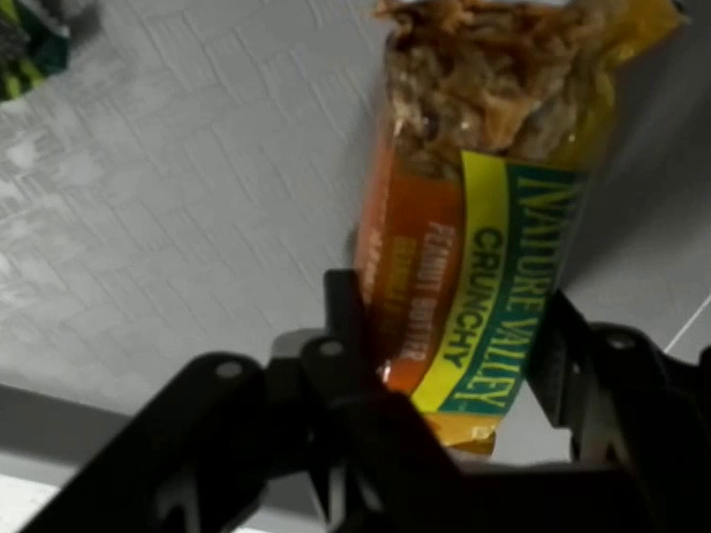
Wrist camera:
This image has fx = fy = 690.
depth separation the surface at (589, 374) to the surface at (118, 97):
2.8 centimetres.
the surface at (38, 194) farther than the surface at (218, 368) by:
4.3 centimetres.
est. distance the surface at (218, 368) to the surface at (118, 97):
6.8 centimetres.
